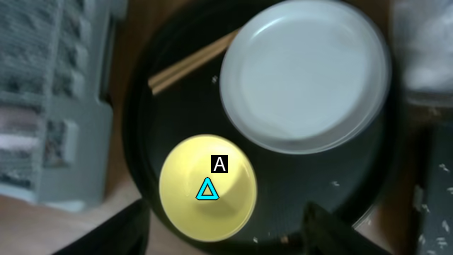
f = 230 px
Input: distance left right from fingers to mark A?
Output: Left: 2 cm.
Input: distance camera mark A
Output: 31 cm.
